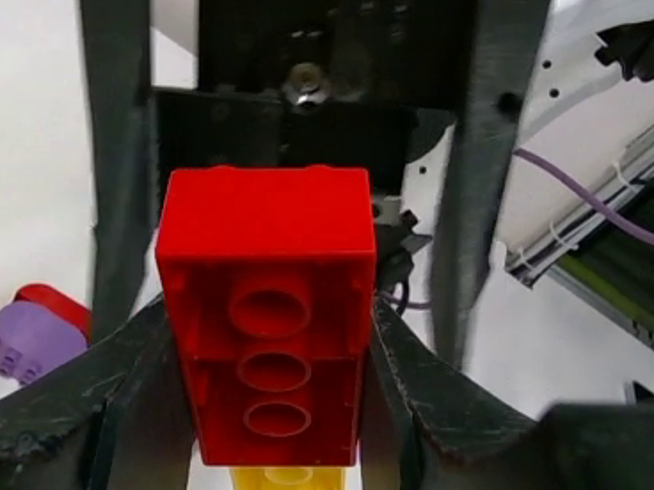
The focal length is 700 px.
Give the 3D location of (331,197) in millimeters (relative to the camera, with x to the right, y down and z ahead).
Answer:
(1, -7, 107)

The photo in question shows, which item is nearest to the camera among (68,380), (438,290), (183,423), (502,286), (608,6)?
(68,380)

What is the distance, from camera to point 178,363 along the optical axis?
0.12 metres

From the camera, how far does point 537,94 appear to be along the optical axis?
0.50 meters

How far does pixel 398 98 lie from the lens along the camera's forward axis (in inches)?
8.60

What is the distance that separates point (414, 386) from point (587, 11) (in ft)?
1.21

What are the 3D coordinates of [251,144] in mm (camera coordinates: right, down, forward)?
(-25, -33, 226)

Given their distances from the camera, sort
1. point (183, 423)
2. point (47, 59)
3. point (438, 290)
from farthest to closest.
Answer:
point (47, 59), point (438, 290), point (183, 423)

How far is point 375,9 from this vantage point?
204mm

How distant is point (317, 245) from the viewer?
0.10 meters

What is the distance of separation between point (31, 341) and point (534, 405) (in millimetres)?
537

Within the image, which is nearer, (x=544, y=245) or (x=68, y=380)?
(x=68, y=380)

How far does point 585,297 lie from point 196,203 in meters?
0.97

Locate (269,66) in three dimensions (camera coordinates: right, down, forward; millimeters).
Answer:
(-19, -58, 225)

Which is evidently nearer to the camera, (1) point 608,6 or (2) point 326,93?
(2) point 326,93

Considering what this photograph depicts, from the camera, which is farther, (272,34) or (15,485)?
(272,34)

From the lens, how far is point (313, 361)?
0.12 m

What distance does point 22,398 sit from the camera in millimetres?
85

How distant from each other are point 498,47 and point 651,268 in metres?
3.87

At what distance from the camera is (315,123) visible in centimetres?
22.9

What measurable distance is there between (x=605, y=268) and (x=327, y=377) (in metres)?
3.51

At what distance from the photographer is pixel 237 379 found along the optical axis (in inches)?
4.87
